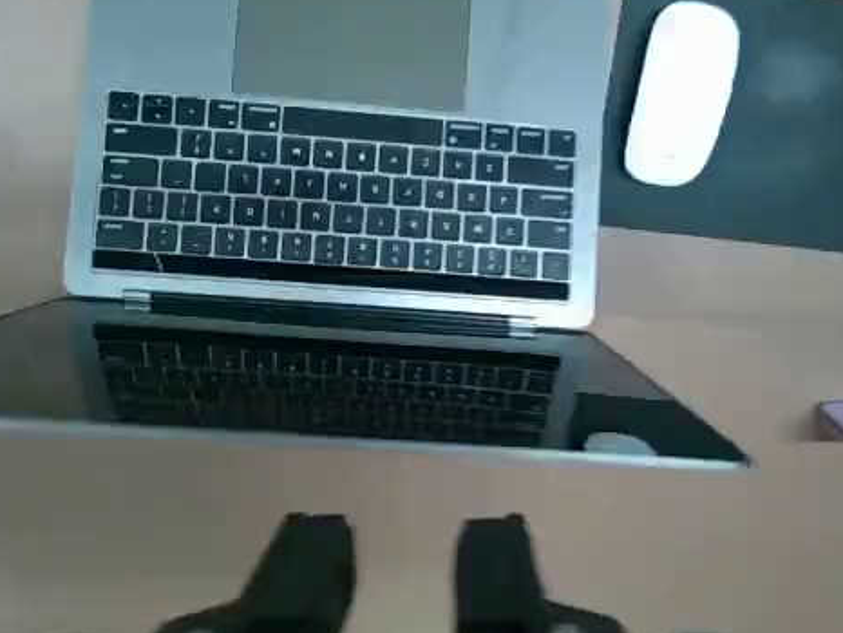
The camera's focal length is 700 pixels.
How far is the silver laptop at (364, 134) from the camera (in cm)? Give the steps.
Physical size ≈ 30.1 cm
Opposite edges: (79, 114), (597, 151)
Apparent size = sqrt((597 - 79)^2 + (151 - 114)^2) = 519 px
Distance = focal length * physical size / apparent size = 700 * 30.1 / 519 = 40.6 cm
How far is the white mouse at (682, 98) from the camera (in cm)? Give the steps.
Physical size ≈ 11.2 cm
Opposite edges: (662, 185), (705, 3)
Apparent size = sqrt((705 - 662)^2 + (185 - 3)^2) = 187 px
Distance = focal length * physical size / apparent size = 700 * 11.2 / 187 = 41.9 cm
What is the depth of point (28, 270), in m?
0.487
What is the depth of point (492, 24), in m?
0.415
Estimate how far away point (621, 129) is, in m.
0.467
